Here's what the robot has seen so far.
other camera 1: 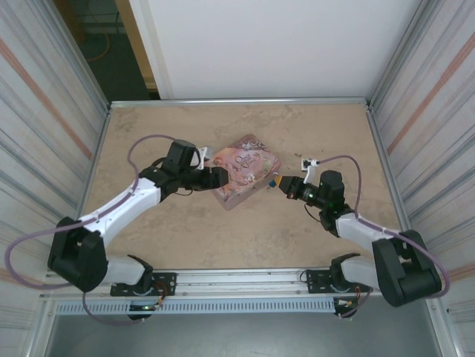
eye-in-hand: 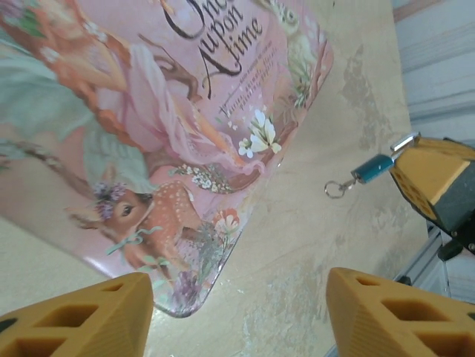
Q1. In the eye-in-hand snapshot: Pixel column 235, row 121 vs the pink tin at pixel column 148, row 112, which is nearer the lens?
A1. pink tin at pixel column 148, row 112

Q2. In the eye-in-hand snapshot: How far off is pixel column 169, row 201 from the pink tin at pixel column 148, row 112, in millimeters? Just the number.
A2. 47

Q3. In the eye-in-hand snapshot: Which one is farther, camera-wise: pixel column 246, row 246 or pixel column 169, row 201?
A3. pixel column 246, row 246

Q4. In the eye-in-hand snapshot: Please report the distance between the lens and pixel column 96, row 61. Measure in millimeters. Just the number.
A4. 131

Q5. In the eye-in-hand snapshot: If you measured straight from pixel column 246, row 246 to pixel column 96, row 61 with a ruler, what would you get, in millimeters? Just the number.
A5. 216

